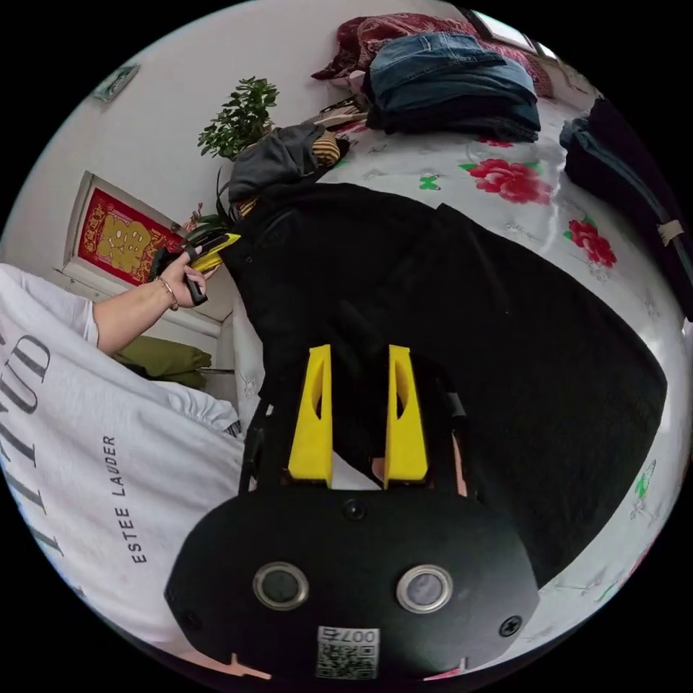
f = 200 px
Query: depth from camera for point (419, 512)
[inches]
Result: 1.7
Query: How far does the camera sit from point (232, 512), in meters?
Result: 0.042
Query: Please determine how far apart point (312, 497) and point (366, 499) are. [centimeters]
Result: 1.5
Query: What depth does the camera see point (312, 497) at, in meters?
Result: 0.047
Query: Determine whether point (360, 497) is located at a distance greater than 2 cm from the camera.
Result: yep
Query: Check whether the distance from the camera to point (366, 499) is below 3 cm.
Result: nope
